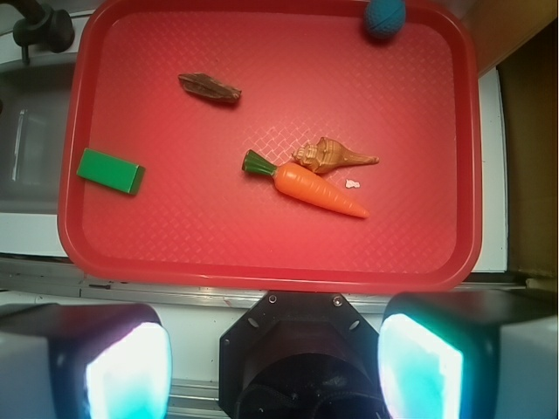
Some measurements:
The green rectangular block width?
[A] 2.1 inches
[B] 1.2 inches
[B] 1.2 inches
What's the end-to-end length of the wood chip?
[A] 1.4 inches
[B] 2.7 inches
[B] 2.7 inches
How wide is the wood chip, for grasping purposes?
0.9 inches
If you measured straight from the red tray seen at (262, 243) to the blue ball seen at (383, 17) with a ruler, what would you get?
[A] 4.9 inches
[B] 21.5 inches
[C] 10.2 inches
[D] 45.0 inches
[C] 10.2 inches
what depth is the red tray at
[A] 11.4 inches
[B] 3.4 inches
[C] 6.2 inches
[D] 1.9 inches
[A] 11.4 inches
